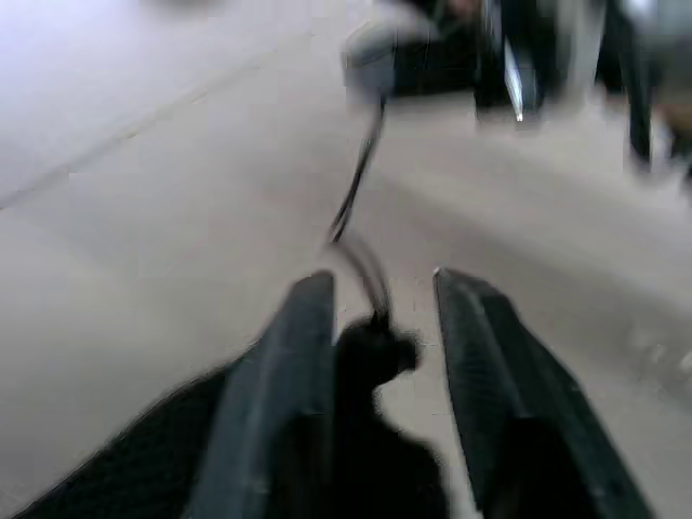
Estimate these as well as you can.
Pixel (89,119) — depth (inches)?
9.7
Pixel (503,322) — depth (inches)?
2.9
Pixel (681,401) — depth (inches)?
8.8
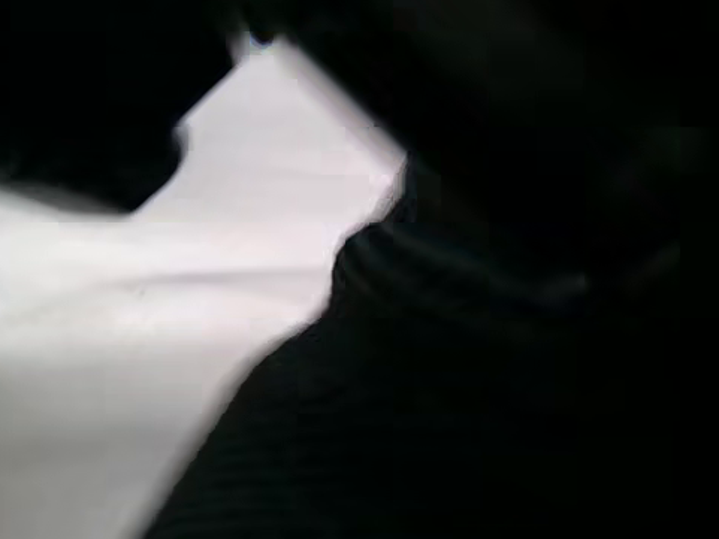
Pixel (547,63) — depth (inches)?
2.5
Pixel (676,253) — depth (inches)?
2.6
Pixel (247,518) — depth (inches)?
2.7
